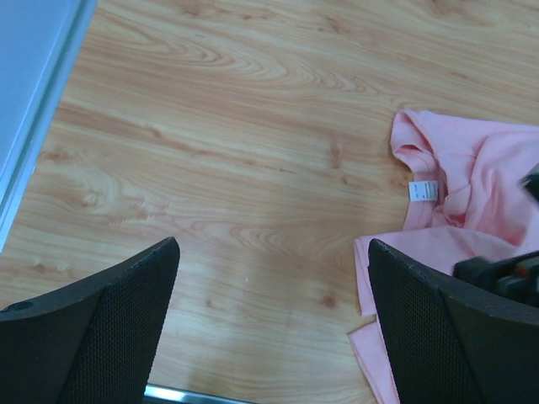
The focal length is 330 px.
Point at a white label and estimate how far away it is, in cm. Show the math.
Position in the image: (422, 189)
Opposite edges: (409, 191), (438, 191)
Apparent span = 438 - 409 = 29 px
Actual span ≈ 3.6 cm
Distance = focal length · actual span / apparent span = 330 · 3.6 / 29 = 41.0 cm
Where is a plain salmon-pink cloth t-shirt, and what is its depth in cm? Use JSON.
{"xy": [483, 215], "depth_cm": 38.5}
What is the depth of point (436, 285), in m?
0.09
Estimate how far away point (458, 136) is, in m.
0.42
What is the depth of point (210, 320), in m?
0.34
